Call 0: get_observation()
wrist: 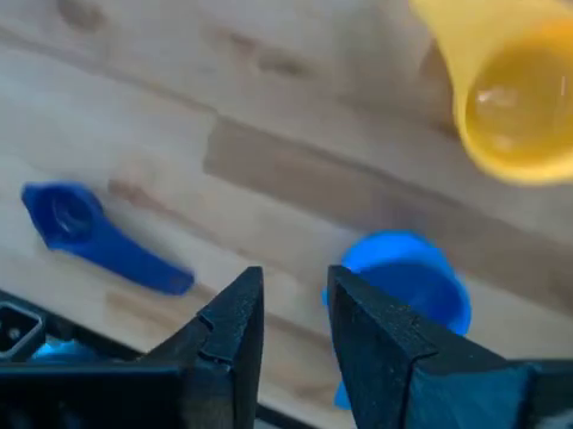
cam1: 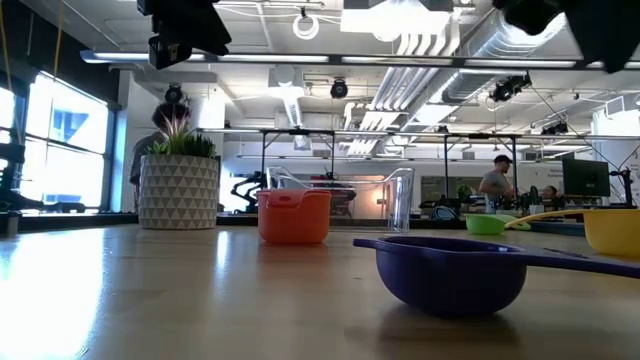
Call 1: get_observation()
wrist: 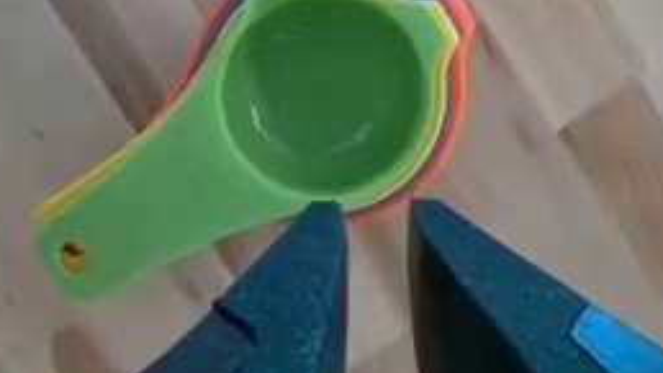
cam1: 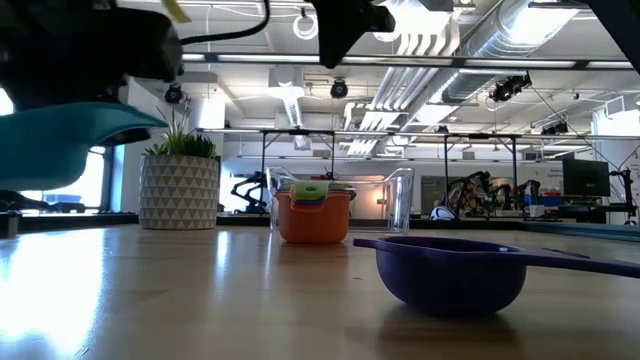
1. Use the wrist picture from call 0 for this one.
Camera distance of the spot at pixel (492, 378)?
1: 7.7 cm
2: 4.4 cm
2
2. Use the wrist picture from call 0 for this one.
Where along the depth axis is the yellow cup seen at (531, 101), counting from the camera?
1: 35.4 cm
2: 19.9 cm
2
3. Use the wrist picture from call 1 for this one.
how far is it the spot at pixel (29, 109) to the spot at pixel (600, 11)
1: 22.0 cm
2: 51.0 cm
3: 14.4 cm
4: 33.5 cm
1
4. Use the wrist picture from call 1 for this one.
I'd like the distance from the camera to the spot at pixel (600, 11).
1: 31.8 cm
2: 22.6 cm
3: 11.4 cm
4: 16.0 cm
1
